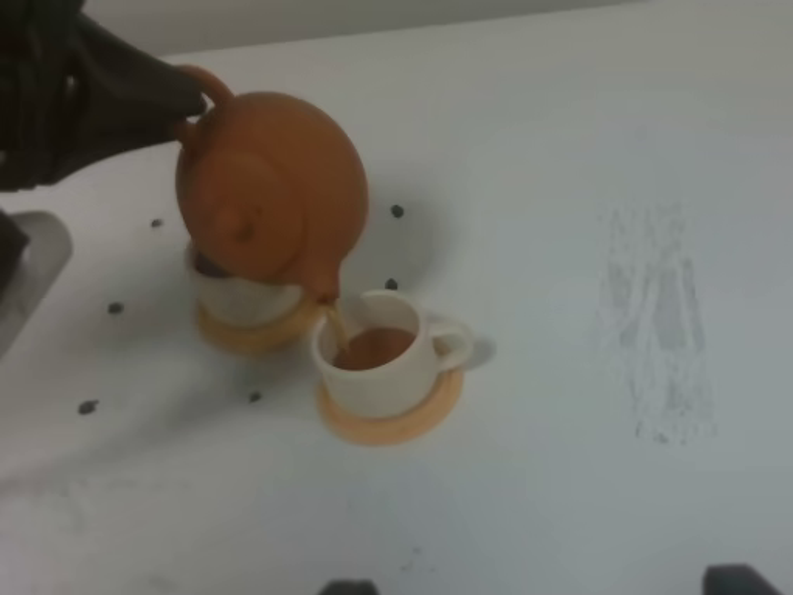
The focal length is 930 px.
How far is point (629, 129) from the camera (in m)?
0.58
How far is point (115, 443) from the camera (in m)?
0.47
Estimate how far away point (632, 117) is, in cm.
59.1
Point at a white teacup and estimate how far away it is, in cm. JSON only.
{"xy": [380, 392], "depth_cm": 43.1}
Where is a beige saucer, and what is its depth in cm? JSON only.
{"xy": [401, 427], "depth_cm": 44.8}
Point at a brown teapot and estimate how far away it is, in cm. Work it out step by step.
Location: (270, 174)
Opposite edges: (178, 160), (366, 216)
Apparent size = sqrt((366 - 178)**2 + (216 - 160)**2) = 196 px
Actual size ~ 7.6 cm
Distance = focal length * actual size / apparent size = 930 * 7.6 / 196 = 36.1 cm
